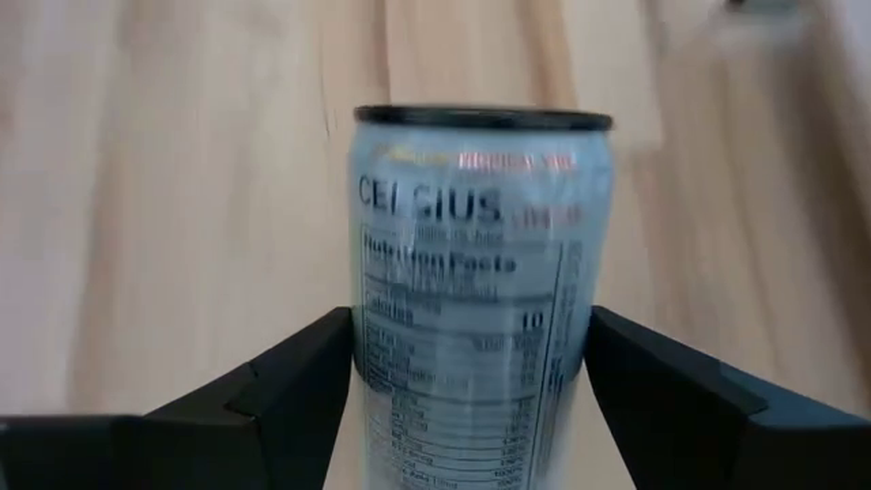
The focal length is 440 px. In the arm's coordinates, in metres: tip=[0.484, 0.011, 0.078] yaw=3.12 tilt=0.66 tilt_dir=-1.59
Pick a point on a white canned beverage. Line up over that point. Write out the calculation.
White canned beverage: at (482, 183)
Where the gripper would land: (473, 322)
Offset right in the image ≈ -0.002 m
Offset up in the image ≈ 0.018 m
Image right, in the arm's axes = (cos(yaw), sin(yaw)) = (cos(3.12), sin(3.12)) = (-1.000, 0.022)
Image up, in the arm's axes = (-sin(yaw), cos(yaw)) = (-0.022, -1.000)
Move = offset right * image right + offset up * image up = -0.002 * (-1.000, 0.022) + 0.018 * (-0.022, -1.000) = (0.002, -0.018) m
New position = tip + move = (0.484, 0.011) + (0.002, -0.018) = (0.486, -0.007) m
Length of the move = sqrt(0.002^2 + (-0.018)^2) = 0.018 m
Lined up before moving (within 0.02 m)? 0.018 < 0.02, so yes
